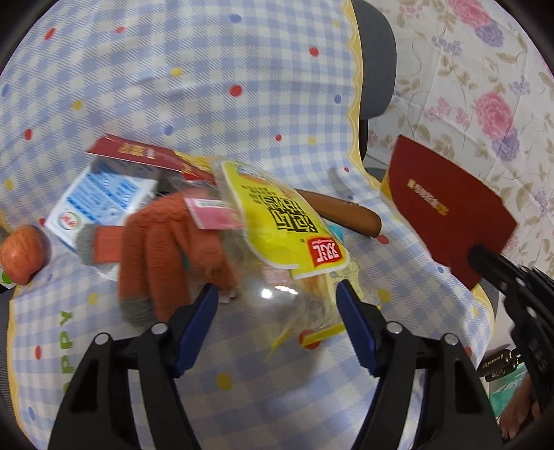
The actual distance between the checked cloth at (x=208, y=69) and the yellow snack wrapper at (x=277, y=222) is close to 187mm.
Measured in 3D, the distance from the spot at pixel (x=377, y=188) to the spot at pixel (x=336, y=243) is 195mm.
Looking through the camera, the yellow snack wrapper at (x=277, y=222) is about 142mm away.
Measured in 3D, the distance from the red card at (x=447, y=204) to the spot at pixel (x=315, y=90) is 228mm.
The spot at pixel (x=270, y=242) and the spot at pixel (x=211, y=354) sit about 83mm from each other.
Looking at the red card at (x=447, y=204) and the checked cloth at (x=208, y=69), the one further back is the checked cloth.
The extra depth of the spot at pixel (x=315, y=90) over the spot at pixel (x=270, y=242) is 116mm.
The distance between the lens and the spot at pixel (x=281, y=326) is 137mm.
